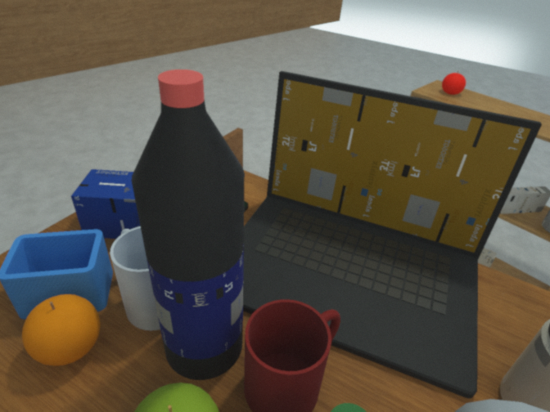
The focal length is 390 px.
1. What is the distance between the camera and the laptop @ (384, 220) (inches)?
24.0 in.
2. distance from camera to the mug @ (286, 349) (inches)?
17.3 in.
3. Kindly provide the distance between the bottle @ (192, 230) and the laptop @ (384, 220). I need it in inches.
15.3 in.
